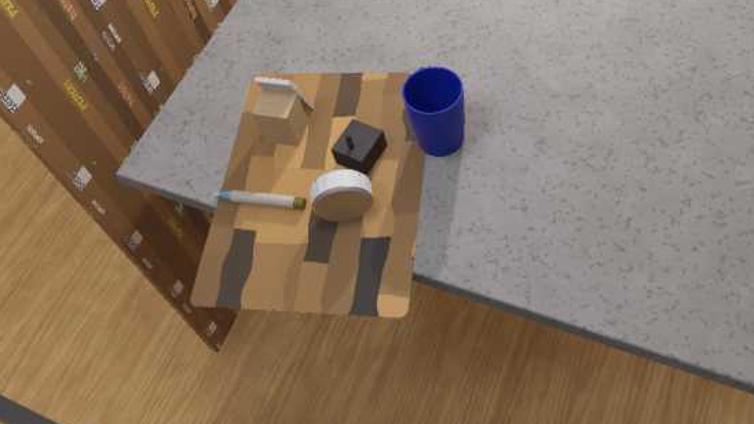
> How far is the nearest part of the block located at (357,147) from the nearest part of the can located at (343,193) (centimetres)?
3.5 centimetres
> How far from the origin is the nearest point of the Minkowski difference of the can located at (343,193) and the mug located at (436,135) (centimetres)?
9.7 centimetres
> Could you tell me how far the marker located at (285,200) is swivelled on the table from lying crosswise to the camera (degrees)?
13°
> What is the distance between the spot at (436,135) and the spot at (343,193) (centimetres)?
15.7 centimetres
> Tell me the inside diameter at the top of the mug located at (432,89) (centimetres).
7.9 centimetres
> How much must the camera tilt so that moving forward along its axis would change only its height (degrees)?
32°
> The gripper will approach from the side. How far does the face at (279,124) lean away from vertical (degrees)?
1°
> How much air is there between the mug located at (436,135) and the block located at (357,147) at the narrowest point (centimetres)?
4.2 centimetres
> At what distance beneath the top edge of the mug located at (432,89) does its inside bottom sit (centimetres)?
10.9 centimetres
